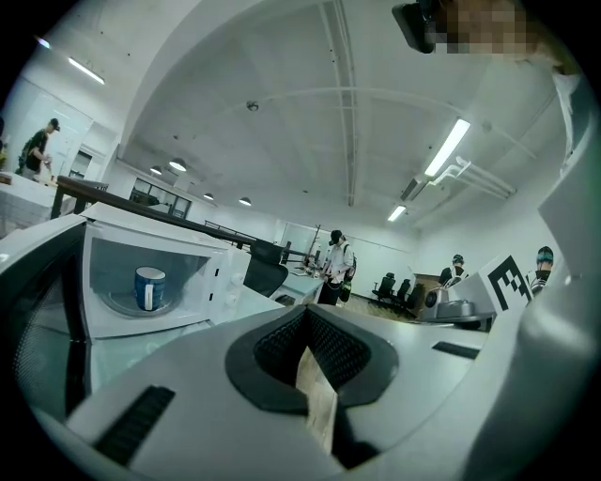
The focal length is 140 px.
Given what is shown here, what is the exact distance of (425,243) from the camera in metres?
4.146

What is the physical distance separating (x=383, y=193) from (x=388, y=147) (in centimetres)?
186.9

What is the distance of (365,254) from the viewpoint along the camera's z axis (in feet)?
16.589

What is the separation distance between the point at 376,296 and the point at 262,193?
608.0cm

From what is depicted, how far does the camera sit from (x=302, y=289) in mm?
1167

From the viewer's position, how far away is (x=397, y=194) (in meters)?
3.619

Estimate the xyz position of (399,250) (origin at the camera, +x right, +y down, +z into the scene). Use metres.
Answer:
(3.739, 0.487, 4.815)

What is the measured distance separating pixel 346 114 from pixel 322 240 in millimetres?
4142

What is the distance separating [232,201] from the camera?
18.867ft

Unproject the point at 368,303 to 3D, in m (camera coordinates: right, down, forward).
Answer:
(2.234, 2.230, 4.263)

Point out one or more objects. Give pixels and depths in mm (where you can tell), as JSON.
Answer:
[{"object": "open microwave", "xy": [218, 281], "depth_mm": 374}, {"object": "cup", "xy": [149, 287]}]

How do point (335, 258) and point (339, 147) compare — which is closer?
point (335, 258)

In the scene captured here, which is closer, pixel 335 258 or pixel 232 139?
pixel 335 258

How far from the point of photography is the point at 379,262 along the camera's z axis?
4.919 metres

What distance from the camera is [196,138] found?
291.3cm

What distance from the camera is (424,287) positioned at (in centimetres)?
358.5

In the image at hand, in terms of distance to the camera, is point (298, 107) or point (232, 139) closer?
point (298, 107)

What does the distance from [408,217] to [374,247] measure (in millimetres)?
1638
